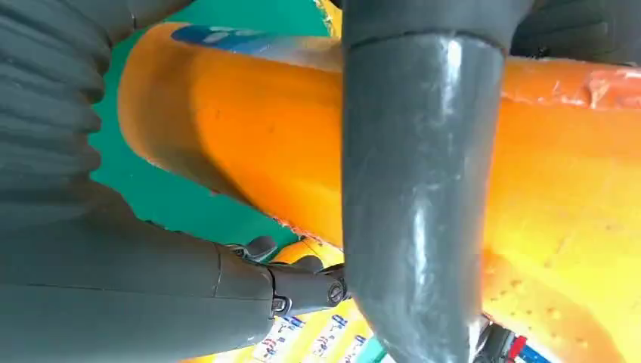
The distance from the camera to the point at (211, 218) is 281 millimeters.
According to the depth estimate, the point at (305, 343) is 356 millimeters from the camera.
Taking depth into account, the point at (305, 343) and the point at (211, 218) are 180 millimeters apart.
